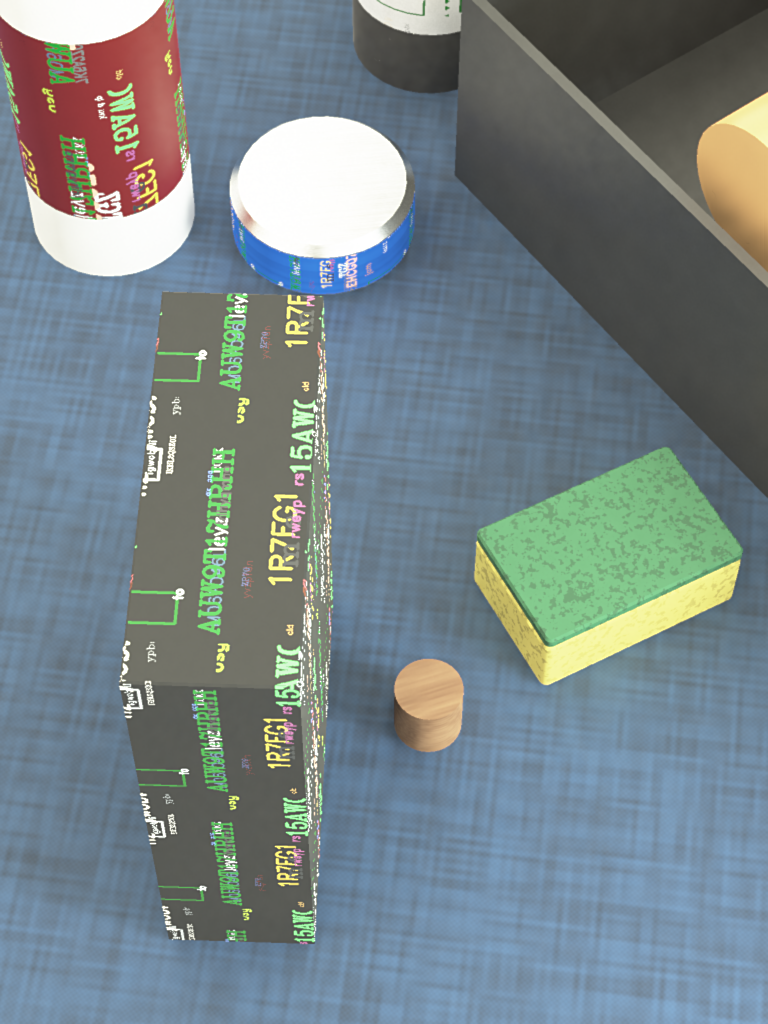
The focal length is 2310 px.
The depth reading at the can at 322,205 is 1.048 m.
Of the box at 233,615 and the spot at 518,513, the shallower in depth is the box at 233,615.
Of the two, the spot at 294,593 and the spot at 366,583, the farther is the spot at 366,583.
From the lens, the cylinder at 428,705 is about 0.917 m away.
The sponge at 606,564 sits 0.941 m from the camera.
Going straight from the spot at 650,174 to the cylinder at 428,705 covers 0.236 m.
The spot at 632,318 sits 1.025 m from the camera.
